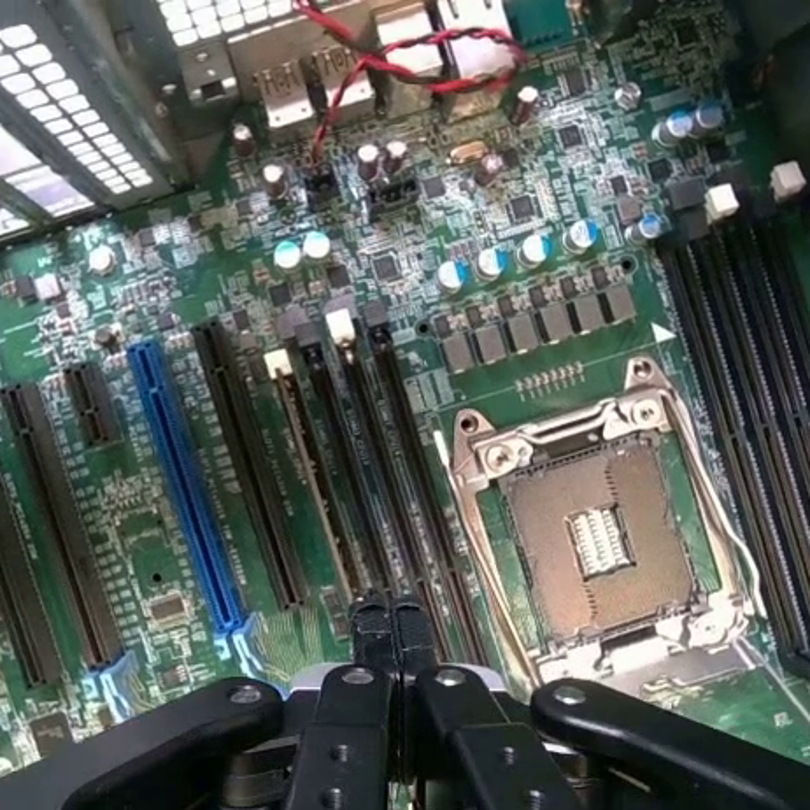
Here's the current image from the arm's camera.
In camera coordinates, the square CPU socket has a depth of 21 centimeters.
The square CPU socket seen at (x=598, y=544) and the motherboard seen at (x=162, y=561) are 14 centimeters apart.
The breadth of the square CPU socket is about 5 centimeters.
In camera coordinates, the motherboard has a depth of 22 centimeters.
